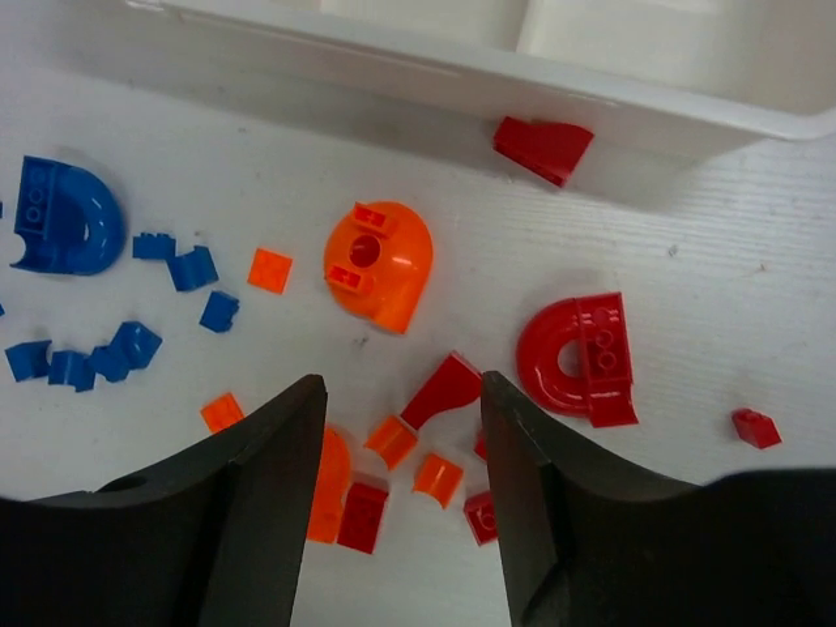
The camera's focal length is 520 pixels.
### Picture this frame reflected across its vertical center line. On which side of the red arch located at (581, 359), right or left, does the orange arch located at (380, 265) land?
Right.

### If the gripper were directly over the orange arch located at (380, 265) but should be over the red arch located at (581, 359), which way should it shift to correct the error, left or right?
Right.

